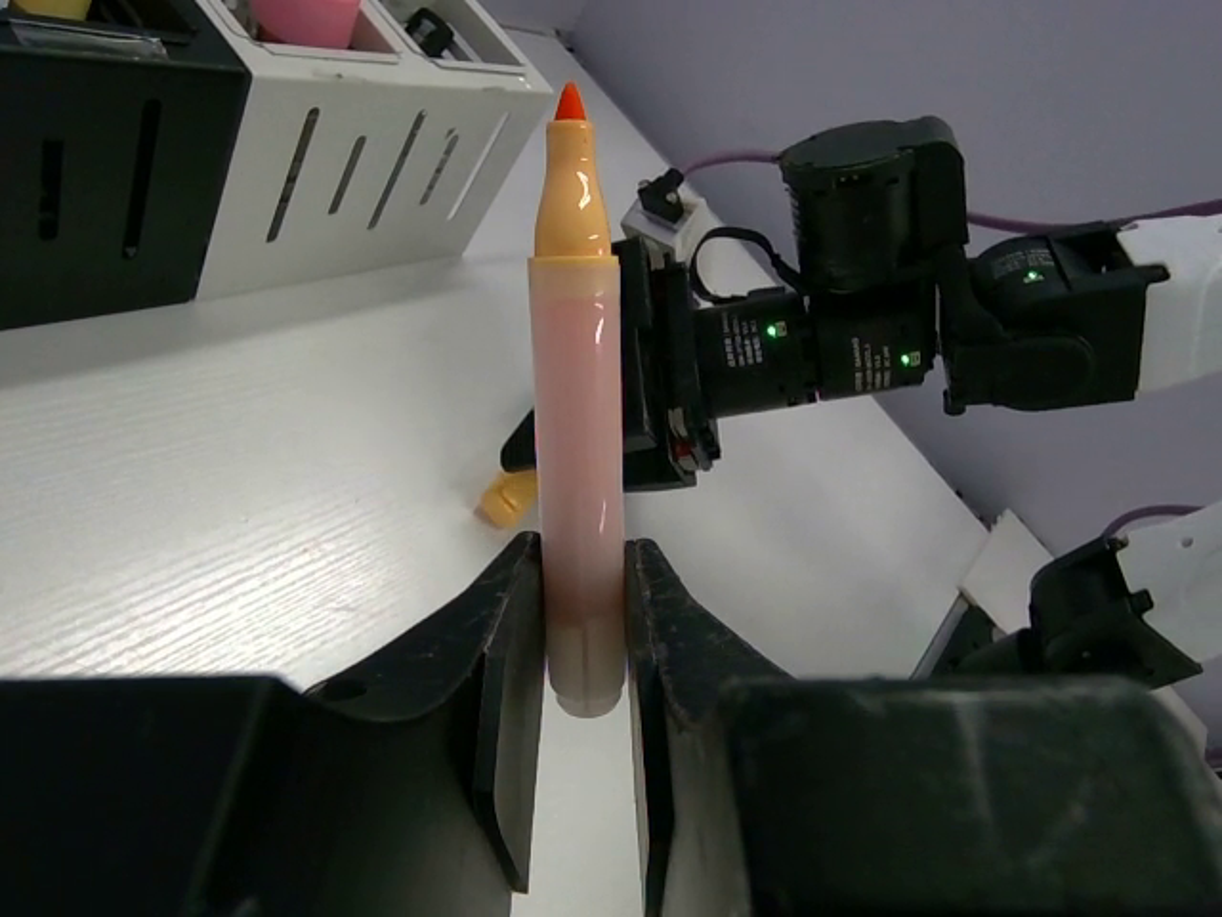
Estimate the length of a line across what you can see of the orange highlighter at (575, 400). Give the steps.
Physical size: about 1.3 cm
Edges: (536, 402), (620, 398)
Size in pixels = sqrt((620 - 536)^2 + (402 - 398)^2) = 84 px
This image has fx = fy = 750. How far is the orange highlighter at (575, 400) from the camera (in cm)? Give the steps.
Depth = focal length * physical size / size in pixels = 750 * 1.3 / 84 = 11.6 cm
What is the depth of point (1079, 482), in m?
0.693
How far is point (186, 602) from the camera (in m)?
0.281
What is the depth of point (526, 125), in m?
0.423
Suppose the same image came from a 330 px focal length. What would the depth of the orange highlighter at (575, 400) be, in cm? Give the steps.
Depth = focal length * physical size / size in pixels = 330 * 1.3 / 84 = 5.1 cm
